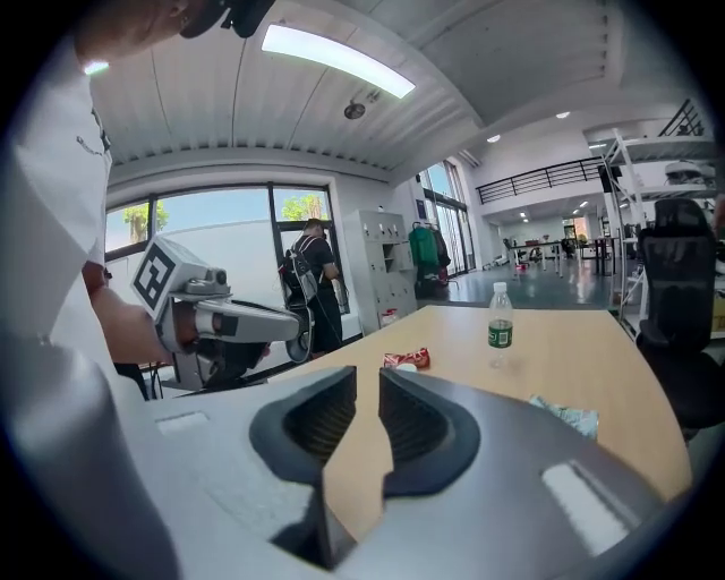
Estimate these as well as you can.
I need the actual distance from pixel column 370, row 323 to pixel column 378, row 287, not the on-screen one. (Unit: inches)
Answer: ~20 inches.
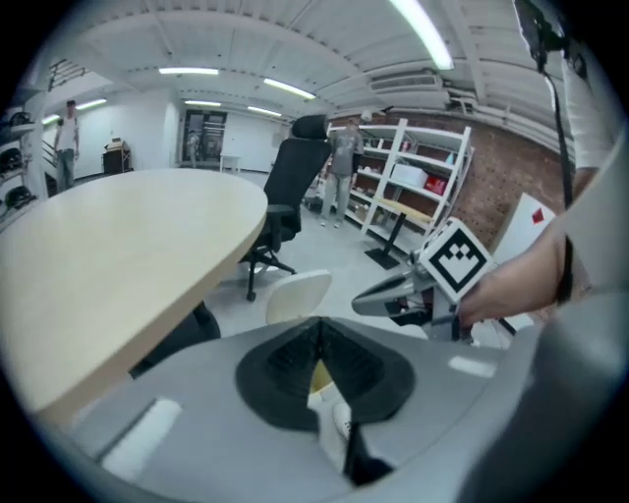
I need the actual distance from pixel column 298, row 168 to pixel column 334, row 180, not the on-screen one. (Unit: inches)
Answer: ~49 inches.
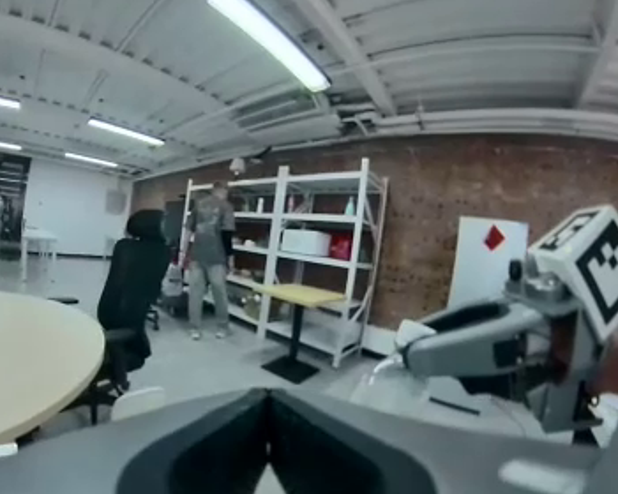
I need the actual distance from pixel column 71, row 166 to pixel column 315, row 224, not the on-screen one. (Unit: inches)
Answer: ~216 inches.
